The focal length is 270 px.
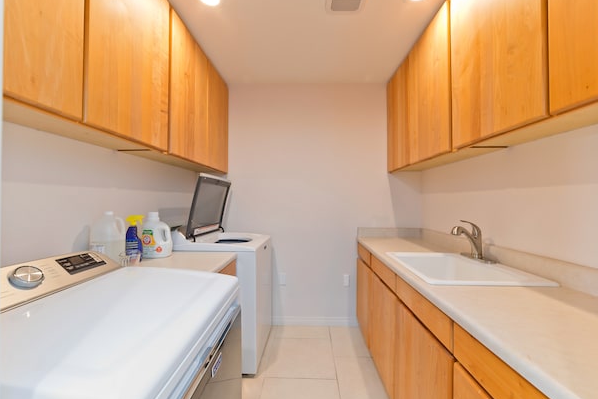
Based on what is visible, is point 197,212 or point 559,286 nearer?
point 559,286

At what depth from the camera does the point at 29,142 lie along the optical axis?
1.12 meters

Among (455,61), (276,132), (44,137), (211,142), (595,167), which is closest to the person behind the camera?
(595,167)

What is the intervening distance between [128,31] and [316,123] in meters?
1.75

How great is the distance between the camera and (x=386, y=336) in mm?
1645

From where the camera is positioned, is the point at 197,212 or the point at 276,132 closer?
the point at 197,212

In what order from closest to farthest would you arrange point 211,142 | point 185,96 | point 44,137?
point 44,137
point 185,96
point 211,142

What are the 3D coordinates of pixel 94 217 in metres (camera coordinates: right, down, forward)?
(-1.09, 0.10, 1.44)

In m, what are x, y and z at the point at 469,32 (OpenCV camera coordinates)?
(0.82, -0.80, 1.29)

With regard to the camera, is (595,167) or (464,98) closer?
(595,167)

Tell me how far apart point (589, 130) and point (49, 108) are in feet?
6.32

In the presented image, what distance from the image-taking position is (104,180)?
151 cm

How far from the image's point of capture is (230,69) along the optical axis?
7.79 ft

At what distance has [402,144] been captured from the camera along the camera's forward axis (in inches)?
86.9

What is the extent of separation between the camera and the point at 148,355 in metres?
0.54

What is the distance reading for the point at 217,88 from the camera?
2.40m

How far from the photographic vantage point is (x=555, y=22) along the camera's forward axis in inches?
33.4

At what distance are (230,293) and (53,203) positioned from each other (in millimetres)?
935

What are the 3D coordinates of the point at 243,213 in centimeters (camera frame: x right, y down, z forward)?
(-56, 14, 271)

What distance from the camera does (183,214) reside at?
8.09ft

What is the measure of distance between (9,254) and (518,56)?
80.9 inches

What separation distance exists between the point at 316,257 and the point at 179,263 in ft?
4.82

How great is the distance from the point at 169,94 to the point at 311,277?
1981mm
